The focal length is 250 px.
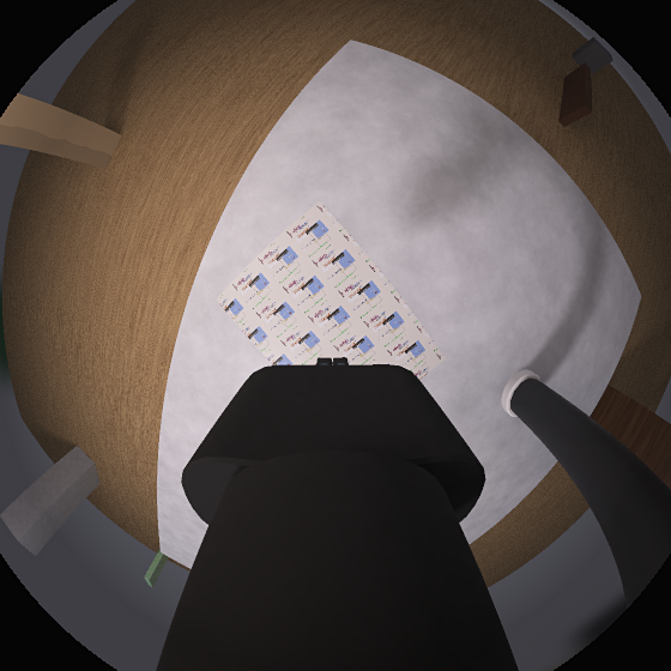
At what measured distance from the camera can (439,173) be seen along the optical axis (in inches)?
11.34

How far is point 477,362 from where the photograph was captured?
0.356 metres

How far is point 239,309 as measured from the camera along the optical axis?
0.350 metres

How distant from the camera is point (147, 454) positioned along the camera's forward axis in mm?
1350

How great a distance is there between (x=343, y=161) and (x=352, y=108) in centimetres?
10.3

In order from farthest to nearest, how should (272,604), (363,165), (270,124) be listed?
1. (270,124)
2. (363,165)
3. (272,604)

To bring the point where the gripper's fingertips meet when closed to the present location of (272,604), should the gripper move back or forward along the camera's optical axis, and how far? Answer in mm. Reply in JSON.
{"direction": "back", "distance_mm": 155}

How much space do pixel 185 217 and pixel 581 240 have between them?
1.424 metres

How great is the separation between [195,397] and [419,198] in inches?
19.28

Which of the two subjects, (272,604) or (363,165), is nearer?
(272,604)

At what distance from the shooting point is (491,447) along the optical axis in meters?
0.400

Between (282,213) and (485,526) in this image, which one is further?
(485,526)

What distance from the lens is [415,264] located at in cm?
32.5

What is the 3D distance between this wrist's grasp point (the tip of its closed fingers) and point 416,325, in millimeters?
214

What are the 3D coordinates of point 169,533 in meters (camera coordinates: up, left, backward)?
(-0.739, 0.618, -0.567)

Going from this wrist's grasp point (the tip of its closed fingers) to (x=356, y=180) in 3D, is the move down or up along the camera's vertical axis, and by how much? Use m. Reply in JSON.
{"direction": "up", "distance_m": 0.235}

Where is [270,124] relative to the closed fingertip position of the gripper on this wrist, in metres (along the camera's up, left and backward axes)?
(0.996, 0.299, -0.658)

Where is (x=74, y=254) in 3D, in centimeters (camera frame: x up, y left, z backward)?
(57.2, 184.5, -99.2)

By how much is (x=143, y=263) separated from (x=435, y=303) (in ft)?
4.551

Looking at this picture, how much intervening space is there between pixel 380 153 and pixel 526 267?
291 mm

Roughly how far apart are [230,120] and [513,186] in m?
1.260

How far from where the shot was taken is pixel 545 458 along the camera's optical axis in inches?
16.24

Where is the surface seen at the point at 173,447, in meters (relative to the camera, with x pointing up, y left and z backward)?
(-0.249, 0.361, -0.432)

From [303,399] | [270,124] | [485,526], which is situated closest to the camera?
[303,399]

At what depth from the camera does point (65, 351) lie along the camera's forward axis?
118.8 centimetres

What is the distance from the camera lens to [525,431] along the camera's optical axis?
391mm

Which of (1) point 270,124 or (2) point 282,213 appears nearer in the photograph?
(2) point 282,213
